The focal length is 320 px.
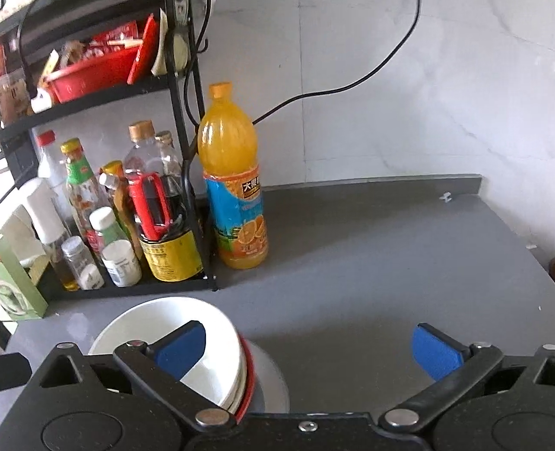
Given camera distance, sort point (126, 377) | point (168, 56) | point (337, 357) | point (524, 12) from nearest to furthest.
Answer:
point (126, 377), point (168, 56), point (337, 357), point (524, 12)

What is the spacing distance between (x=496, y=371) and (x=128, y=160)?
1.439 ft

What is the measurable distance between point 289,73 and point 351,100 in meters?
0.126

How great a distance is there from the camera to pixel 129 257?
0.483 m

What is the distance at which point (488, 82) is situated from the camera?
52.1 cm

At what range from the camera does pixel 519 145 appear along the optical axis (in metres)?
0.606

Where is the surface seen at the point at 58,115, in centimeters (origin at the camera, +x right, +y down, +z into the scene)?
(-29.9, -15.3, 34.4)

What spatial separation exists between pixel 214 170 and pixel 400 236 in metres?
0.349

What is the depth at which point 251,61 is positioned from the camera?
49.9cm

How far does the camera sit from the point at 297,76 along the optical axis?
1.705 ft

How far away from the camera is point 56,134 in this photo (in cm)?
51.5

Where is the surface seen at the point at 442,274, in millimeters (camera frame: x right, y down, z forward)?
(269, 77, 470)

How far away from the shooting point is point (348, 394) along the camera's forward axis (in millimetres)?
331

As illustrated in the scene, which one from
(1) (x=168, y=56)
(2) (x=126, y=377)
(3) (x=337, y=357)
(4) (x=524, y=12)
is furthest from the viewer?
(4) (x=524, y=12)

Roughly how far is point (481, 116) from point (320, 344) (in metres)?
0.579

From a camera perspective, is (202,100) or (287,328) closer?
(287,328)

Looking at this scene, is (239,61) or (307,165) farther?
(307,165)

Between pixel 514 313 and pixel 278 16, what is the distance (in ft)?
2.013

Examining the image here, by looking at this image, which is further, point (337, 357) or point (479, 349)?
point (337, 357)

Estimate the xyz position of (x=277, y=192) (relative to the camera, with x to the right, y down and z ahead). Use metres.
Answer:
(0.000, -0.066, 0.635)

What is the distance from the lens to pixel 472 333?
1.221 ft

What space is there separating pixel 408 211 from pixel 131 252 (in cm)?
53.3

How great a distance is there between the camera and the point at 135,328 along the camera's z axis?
0.294 m
